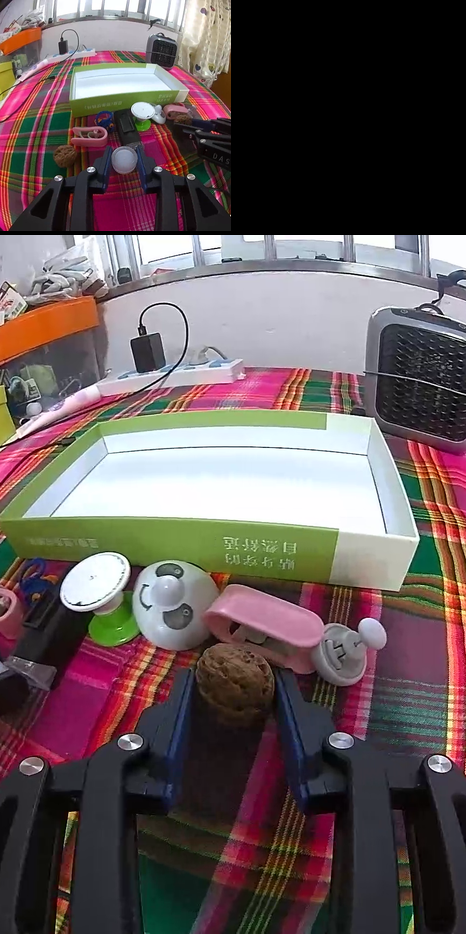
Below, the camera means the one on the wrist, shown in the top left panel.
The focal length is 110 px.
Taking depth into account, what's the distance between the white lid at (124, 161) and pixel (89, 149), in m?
0.052 metres
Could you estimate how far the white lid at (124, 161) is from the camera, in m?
0.108 metres
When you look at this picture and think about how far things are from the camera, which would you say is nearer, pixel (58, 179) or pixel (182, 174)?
Pixel (58, 179)
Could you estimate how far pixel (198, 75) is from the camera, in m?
0.619 metres
